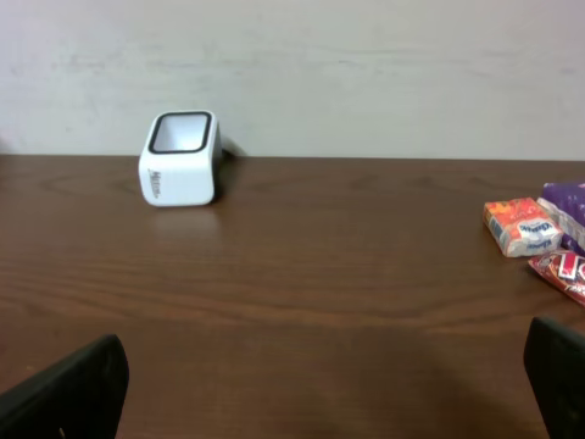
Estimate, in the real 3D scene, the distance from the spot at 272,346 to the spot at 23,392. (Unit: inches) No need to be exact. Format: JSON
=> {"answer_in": 10}
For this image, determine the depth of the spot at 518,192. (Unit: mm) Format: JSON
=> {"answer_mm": 491}
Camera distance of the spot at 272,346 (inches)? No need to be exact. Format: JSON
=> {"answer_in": 12}
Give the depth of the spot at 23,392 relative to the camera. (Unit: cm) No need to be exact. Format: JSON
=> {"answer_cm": 7}
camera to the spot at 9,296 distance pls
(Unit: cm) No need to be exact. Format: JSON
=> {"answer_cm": 38}
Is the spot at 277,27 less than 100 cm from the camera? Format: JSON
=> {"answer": true}
